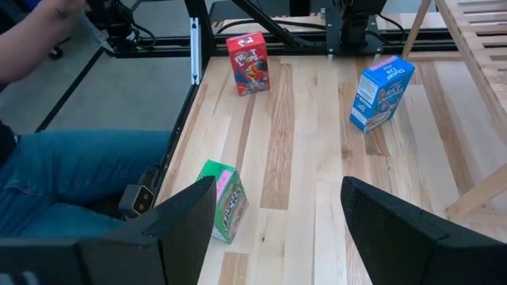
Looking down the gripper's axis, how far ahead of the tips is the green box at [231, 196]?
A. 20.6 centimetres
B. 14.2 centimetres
A
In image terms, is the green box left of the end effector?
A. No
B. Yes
B
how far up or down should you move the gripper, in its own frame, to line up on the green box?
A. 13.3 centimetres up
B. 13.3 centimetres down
B
